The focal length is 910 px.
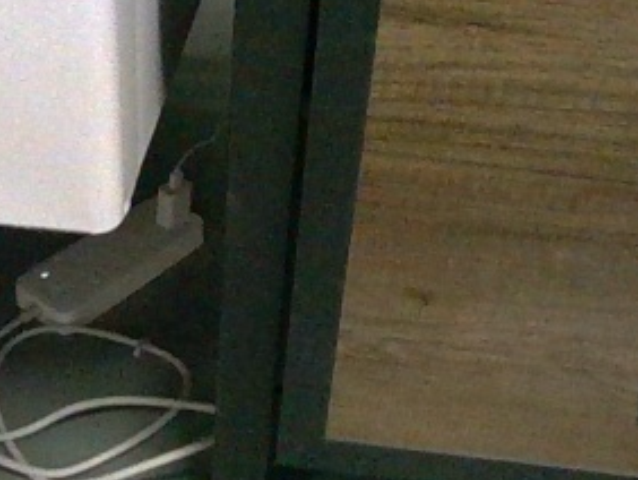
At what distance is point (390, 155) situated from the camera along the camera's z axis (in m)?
0.511

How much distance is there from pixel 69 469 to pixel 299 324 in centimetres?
27.3

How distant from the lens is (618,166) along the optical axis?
1.674 ft

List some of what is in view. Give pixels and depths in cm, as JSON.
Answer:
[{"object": "wood panel", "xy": [630, 103], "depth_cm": 48.8}]

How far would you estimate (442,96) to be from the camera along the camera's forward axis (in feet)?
1.606

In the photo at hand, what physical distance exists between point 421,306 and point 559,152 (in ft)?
0.432

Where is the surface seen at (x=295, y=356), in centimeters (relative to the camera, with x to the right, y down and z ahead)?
(-1.7, 7.7, 61.2)

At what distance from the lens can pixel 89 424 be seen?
790 mm

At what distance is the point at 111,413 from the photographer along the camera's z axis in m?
0.802

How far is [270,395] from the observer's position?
2.100ft

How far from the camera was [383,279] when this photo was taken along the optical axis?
0.566m

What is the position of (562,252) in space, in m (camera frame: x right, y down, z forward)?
(0.139, 0.006, 0.546)

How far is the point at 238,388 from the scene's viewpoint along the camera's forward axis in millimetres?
644

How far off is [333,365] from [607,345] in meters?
0.170

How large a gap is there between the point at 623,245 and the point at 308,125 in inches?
7.63
